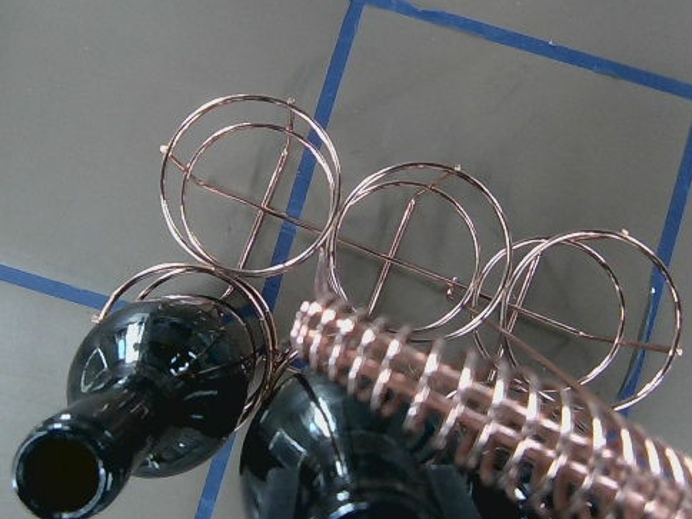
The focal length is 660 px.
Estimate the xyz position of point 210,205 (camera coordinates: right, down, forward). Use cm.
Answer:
(-8.8, -3.5, 42.5)

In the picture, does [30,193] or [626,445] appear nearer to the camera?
[626,445]

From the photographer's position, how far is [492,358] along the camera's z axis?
430 mm

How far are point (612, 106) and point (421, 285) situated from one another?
17.2 centimetres

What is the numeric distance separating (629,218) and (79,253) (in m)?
0.358

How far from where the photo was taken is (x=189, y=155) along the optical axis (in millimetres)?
426

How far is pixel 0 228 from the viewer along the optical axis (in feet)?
1.373

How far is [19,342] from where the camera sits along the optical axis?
41.8 centimetres

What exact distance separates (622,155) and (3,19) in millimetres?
414

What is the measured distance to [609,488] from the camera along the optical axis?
0.121 meters

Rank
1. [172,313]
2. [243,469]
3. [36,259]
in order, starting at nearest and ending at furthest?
[243,469] → [172,313] → [36,259]

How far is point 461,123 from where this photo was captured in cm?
43.4

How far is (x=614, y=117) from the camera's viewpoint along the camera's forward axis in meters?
0.439

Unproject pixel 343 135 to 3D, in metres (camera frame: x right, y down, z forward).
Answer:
(-0.002, -0.081, 0.430)

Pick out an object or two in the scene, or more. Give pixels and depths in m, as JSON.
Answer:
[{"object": "coil handle", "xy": [496, 409], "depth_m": 0.118}]

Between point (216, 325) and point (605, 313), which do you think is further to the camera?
point (605, 313)

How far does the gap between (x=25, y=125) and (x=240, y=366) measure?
257mm

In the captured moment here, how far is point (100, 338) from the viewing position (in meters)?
0.264
